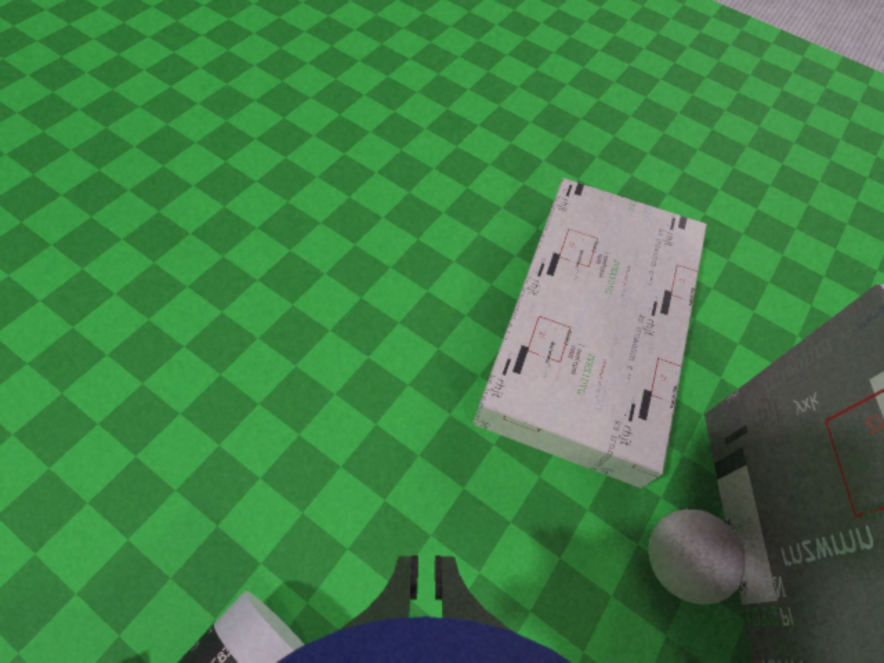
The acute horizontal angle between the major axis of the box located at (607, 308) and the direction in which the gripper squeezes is 70 deg.
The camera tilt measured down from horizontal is 60 deg.
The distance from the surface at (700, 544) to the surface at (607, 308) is 12.5 cm.
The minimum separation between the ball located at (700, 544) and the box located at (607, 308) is 1.7 cm.
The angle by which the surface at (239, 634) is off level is 22 deg.
